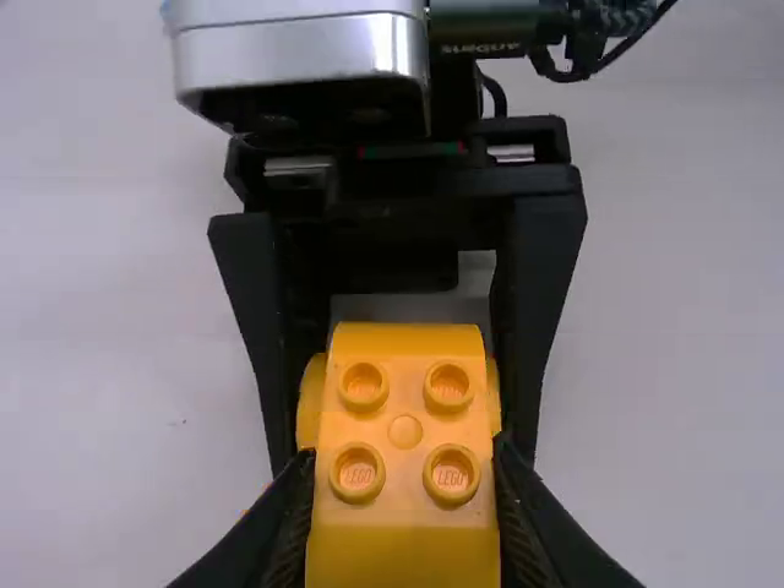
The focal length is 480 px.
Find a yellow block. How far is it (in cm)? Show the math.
Pixel: (401, 419)
Edge pixels: (317, 455), (491, 455)
Span in the image = 491 - 317 = 174 px
Physical span ≈ 3.2 cm
Depth = focal length * physical span / span in the image = 480 * 3.2 / 174 = 8.8 cm
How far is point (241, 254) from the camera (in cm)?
12.8
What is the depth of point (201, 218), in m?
0.232
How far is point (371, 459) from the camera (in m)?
0.085
